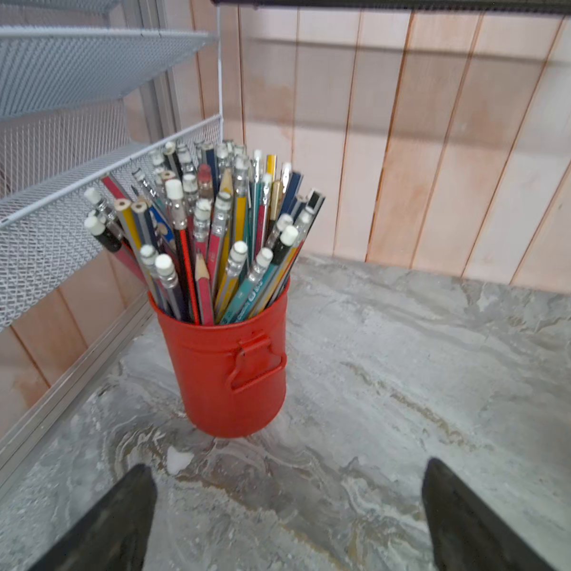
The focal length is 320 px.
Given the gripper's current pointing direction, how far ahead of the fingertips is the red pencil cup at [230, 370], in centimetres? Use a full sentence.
The approach-axis offset between the TCP and the red pencil cup at [230, 370] is 9.9 centimetres.

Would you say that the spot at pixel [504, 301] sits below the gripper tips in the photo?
No.

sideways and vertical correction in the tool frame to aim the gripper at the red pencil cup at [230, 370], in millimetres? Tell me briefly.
It's 37 millimetres to the left and 46 millimetres down.

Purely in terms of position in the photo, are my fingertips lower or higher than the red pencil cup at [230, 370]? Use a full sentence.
In the photo, the fingertips appear lower than the red pencil cup at [230, 370].

